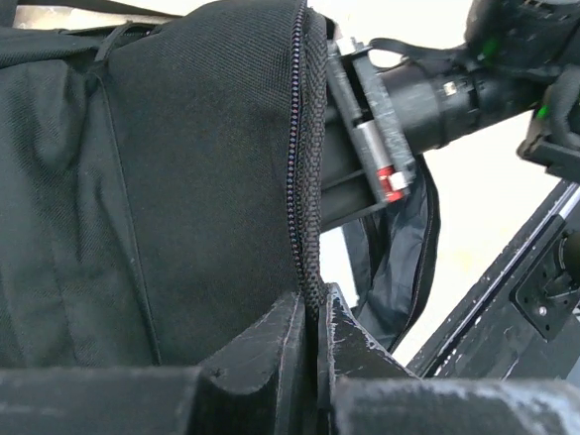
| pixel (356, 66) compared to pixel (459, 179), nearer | Pixel (356, 66). |
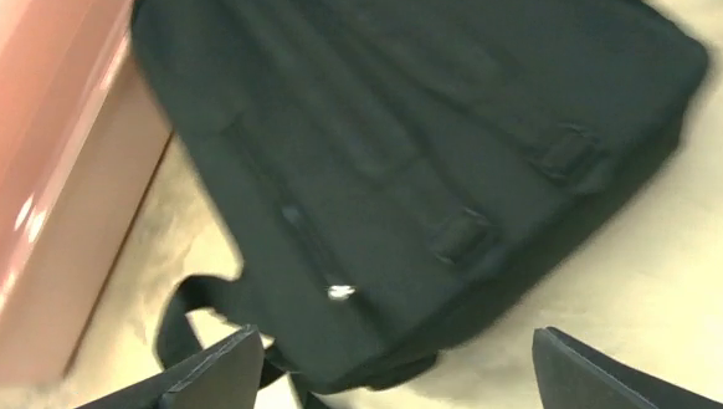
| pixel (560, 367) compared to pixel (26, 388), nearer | Pixel (560, 367). |
